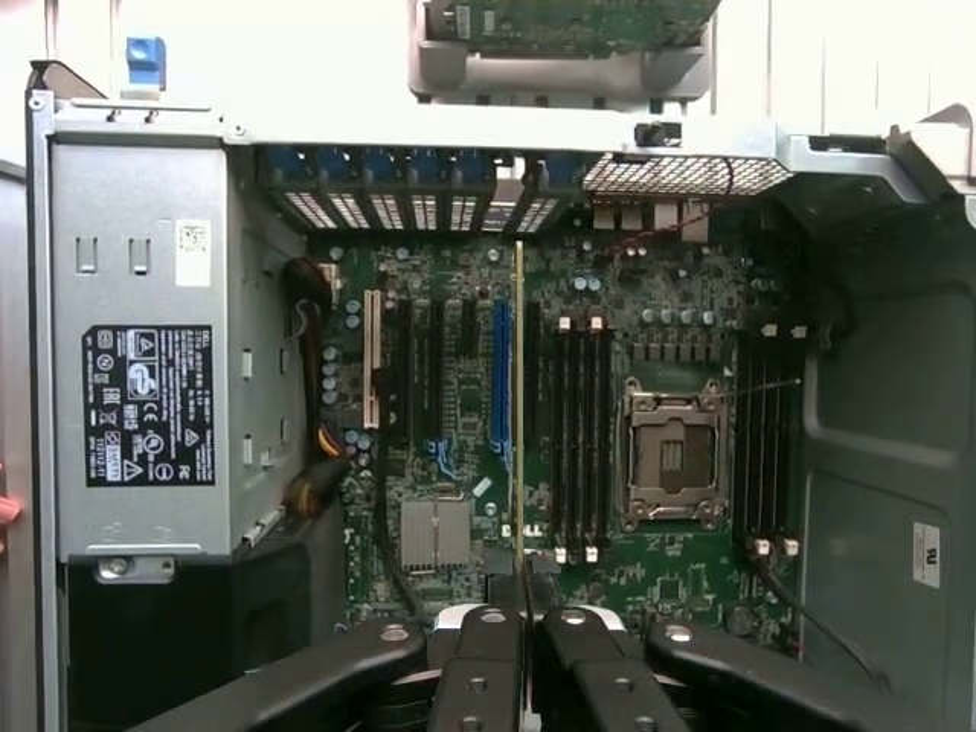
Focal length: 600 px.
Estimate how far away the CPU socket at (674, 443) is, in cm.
40.0
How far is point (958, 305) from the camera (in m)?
0.285
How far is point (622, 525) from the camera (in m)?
0.400
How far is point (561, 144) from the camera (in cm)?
24.0
